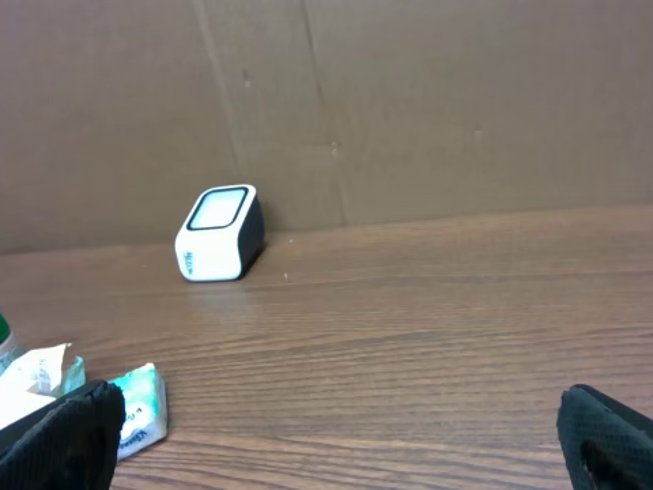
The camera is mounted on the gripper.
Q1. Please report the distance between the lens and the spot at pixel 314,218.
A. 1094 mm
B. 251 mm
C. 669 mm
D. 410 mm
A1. C.

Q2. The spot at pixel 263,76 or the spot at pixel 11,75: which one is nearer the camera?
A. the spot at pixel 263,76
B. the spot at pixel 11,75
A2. A.

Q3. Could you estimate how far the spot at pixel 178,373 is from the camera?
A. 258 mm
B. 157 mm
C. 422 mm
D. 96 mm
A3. C.

